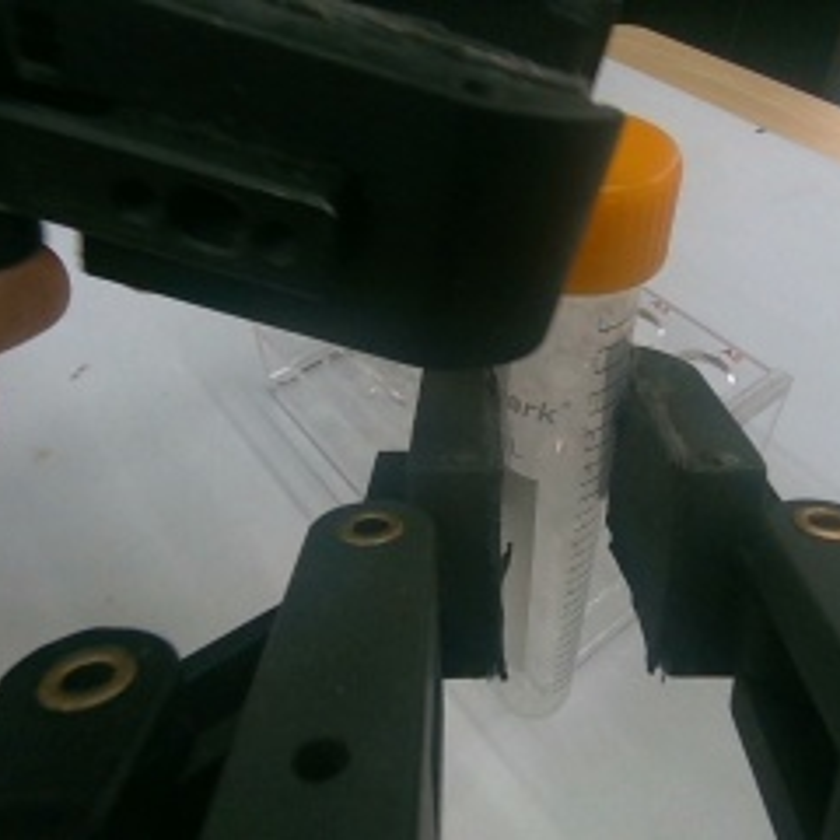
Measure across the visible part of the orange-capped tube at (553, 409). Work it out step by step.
True size ≈ 1.2 cm
Edges: (507, 399), (609, 422)
Size in the image = √((609 − 507)² + (422 − 399)²) = 105 px
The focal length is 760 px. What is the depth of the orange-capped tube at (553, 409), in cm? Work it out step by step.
Depth = focal length × true size ÷ size in the image = 760 × 1.2 ÷ 105 = 8.7 cm
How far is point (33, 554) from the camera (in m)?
0.232
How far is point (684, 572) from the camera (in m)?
0.072
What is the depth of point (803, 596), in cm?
6.2
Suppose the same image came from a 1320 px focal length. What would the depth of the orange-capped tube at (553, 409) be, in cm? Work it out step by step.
Depth = focal length × true size ÷ size in the image = 1320 × 1.2 ÷ 105 = 15.1 cm
